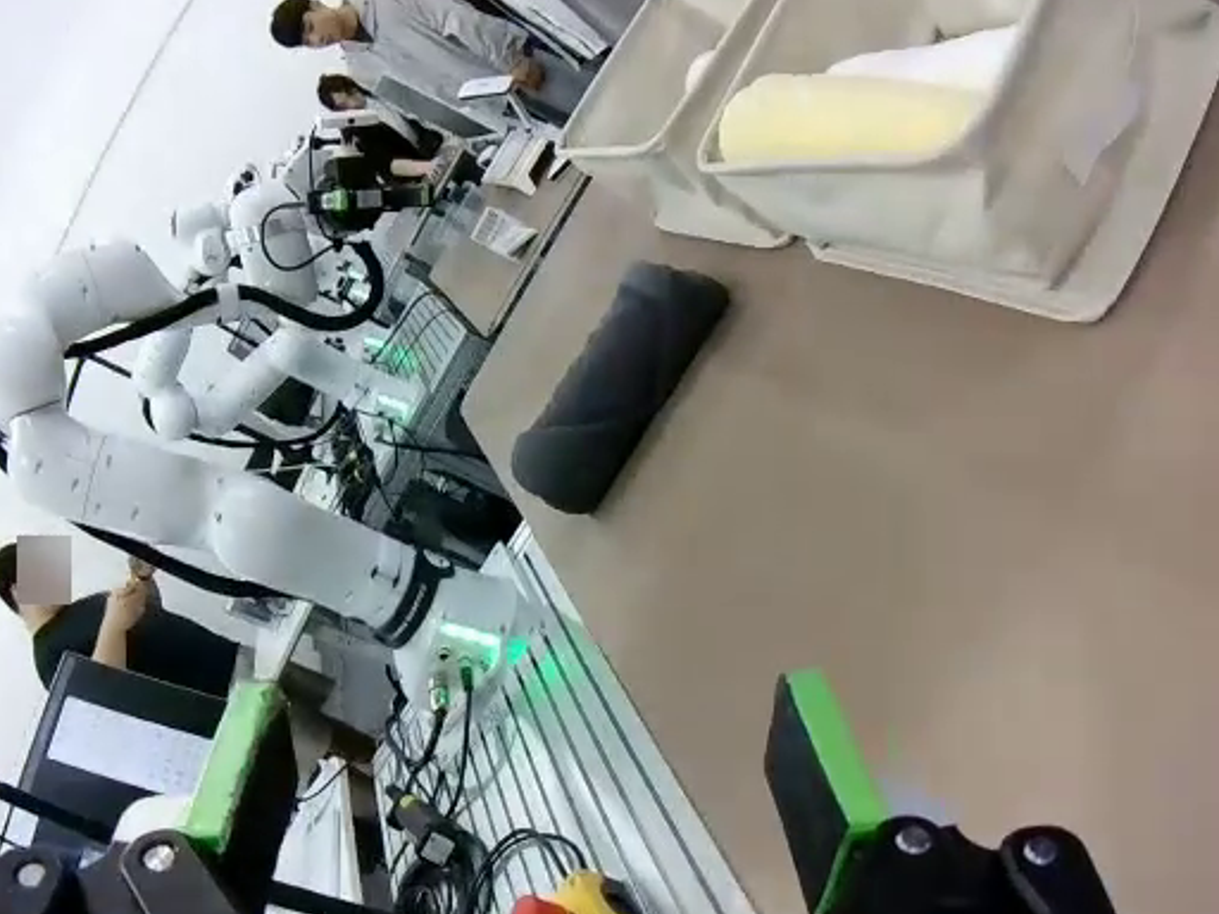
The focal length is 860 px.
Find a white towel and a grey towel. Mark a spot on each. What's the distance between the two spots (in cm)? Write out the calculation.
White towel: at (939, 58), depth ≈ 42.1 cm
Grey towel: at (617, 384), depth ≈ 66.1 cm
Gap in the image plane ≈ 24.1 cm
Depth gap = 66.1 - 42.1 = 24.0 cm
Straight-line distance = √(gap in the image plane² + depth gap²) = √(24.1² + 24.0²) = 34.0 cm
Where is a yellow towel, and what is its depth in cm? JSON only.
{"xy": [844, 117], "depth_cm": 40.2}
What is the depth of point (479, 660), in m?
1.035
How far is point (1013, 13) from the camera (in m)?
0.449
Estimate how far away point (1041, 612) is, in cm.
32.0
